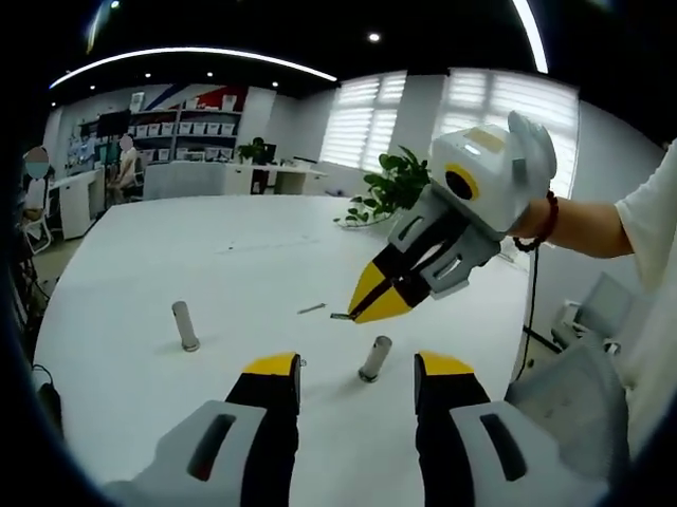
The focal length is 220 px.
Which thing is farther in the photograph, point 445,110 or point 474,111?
point 445,110

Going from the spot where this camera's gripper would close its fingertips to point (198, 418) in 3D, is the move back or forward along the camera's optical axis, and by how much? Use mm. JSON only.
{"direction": "back", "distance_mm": 71}

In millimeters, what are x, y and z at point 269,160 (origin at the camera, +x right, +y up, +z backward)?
(-1402, 1606, -3269)

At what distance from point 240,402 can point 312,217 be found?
2.685ft

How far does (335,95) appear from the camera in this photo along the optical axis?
145.44 inches

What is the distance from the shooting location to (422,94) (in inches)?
92.75

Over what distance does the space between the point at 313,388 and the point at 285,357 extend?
0.160 meters

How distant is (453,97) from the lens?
6.870 feet

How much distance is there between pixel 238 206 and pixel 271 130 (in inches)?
193.43

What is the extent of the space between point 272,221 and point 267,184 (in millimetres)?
3653

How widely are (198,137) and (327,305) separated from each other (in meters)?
5.141

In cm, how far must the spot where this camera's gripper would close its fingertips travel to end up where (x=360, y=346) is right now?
19.4

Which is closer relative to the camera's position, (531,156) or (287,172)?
(531,156)

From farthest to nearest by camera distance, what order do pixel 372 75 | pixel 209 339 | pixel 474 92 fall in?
1. pixel 372 75
2. pixel 474 92
3. pixel 209 339

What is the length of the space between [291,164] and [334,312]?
12.509 ft

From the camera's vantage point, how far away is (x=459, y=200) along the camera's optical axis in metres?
0.139

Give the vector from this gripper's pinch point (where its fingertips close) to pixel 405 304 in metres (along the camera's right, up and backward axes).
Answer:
(0.035, 0.023, -0.046)

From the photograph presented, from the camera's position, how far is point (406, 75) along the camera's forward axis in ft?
8.071

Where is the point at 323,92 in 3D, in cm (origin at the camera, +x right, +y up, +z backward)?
(-68.5, 365.9, -395.6)

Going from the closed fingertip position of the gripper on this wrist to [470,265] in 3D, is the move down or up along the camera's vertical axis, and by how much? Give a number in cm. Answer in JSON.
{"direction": "up", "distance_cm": 5.2}

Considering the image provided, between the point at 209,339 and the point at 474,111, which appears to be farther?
the point at 474,111

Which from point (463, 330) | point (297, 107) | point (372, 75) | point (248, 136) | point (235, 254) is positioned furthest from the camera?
point (297, 107)

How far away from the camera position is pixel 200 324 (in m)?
0.247

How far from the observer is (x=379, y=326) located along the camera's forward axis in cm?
34.8

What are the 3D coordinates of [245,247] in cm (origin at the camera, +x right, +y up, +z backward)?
(-25.7, 2.2, -48.8)

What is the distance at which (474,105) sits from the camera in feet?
6.317

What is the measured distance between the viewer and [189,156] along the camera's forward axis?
329.6 cm
